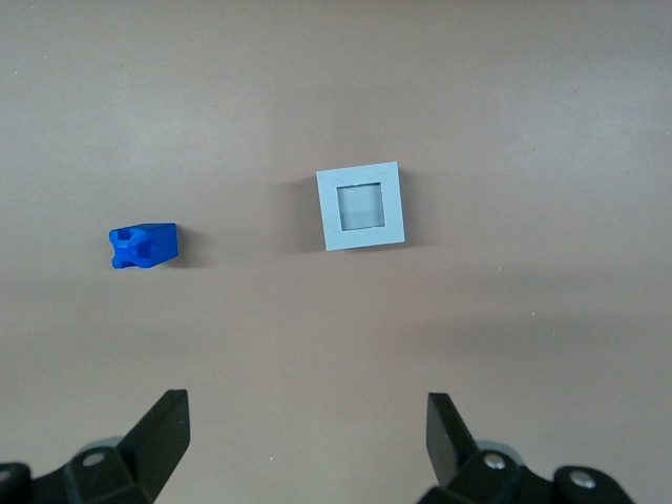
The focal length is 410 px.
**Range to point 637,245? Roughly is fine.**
Roughly 53 centimetres

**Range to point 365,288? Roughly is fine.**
Roughly 55 centimetres

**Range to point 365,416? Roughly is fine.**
Roughly 58 centimetres

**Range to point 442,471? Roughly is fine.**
Roughly 12 centimetres

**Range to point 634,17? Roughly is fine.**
Roughly 49 centimetres

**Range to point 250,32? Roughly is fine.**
Roughly 50 centimetres

